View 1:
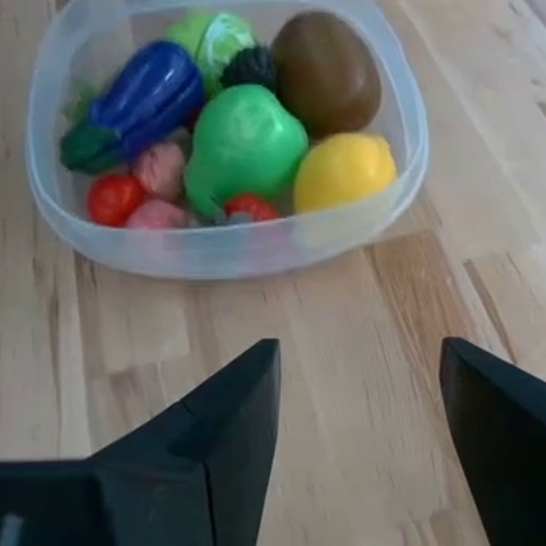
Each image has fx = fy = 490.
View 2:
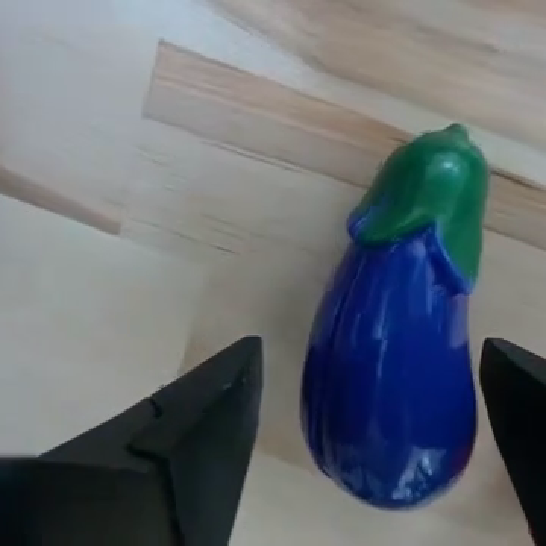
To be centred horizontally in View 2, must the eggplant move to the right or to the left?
left
